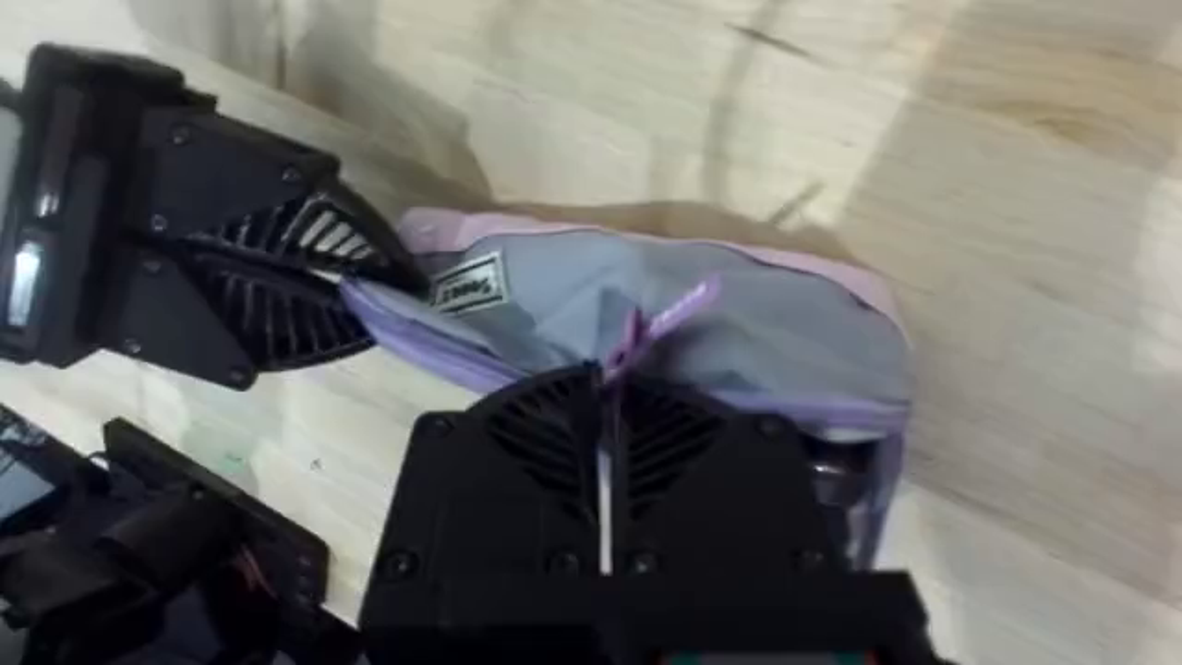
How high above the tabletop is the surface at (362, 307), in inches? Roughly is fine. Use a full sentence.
Measured up from the tabletop, the surface at (362, 307) is at 3 in.
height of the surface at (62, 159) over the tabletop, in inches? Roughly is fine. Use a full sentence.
The surface at (62, 159) is 5 in above the tabletop.
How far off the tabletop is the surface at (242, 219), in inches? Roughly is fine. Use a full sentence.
The surface at (242, 219) is 4 in above the tabletop.
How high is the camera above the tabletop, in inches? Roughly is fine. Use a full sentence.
The lens's height over the tabletop is 10 in.
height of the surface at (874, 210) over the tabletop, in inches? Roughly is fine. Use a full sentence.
The surface at (874, 210) is 0 in above the tabletop.
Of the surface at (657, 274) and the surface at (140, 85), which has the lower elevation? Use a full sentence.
Of the surface at (657, 274) and the surface at (140, 85), the surface at (657, 274) is lower.
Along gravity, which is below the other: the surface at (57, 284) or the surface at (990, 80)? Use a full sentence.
The one that's lower is the surface at (990, 80).
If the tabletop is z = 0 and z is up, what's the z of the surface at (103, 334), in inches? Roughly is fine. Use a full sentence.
Measured up from the tabletop, the surface at (103, 334) is at 5 in.
